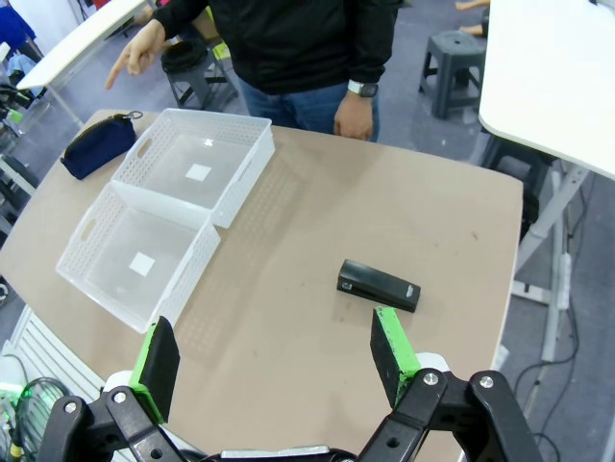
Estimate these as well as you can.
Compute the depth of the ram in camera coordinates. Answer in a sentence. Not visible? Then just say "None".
None

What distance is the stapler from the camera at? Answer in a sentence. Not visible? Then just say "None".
The stapler sits about 45.3 cm away.

